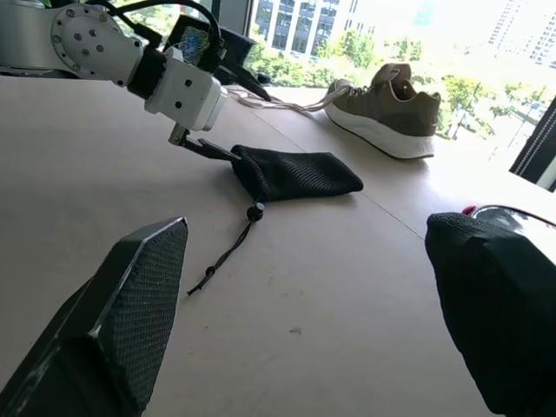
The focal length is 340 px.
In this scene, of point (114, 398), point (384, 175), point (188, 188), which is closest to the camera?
point (114, 398)

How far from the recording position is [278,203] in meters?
0.377

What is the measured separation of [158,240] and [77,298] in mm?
23

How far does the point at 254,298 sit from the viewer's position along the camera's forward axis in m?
0.259

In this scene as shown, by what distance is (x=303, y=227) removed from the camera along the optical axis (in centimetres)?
35.2

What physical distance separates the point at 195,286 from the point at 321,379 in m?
0.109

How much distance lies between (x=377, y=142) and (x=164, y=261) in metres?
0.554

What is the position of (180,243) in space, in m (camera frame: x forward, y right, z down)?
(0.096, -0.027, 0.010)

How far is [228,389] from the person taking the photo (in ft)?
0.647

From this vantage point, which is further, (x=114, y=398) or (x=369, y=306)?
(x=369, y=306)

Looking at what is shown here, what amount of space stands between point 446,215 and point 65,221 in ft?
0.970

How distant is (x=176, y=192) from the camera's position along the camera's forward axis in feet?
1.171

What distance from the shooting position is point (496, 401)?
0.069m

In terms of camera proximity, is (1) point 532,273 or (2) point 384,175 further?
(2) point 384,175

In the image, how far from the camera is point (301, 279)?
28.6 centimetres

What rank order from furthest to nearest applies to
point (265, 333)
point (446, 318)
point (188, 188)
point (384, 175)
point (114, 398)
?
point (384, 175) > point (188, 188) > point (265, 333) > point (446, 318) > point (114, 398)

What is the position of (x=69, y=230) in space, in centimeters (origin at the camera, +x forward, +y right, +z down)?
(27.9, -16.8, 1.9)

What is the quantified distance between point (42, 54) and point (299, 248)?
0.266 meters

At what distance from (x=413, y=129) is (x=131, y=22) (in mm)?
433

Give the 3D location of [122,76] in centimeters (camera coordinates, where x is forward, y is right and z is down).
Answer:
(29.0, -12.9, -11.1)

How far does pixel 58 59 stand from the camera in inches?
10.83

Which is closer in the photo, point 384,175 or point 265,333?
point 265,333

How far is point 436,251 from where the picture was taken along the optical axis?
0.300 feet
